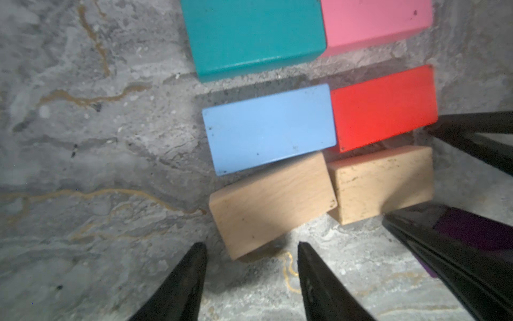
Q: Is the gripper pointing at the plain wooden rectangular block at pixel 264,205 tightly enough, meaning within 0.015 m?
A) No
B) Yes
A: A)
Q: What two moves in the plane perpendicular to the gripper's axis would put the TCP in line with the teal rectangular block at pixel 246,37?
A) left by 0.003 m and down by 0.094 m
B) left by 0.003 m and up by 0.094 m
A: B)
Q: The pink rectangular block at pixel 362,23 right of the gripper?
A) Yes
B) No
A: A)
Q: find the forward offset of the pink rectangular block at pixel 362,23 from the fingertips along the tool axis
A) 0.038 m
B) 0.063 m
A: A)
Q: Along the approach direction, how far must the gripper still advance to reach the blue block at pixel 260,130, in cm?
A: 1.4 cm.
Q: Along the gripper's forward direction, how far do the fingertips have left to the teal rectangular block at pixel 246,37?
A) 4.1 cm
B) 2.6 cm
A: B)
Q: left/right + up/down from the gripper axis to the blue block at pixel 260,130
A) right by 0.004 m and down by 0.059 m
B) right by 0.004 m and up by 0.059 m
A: B)
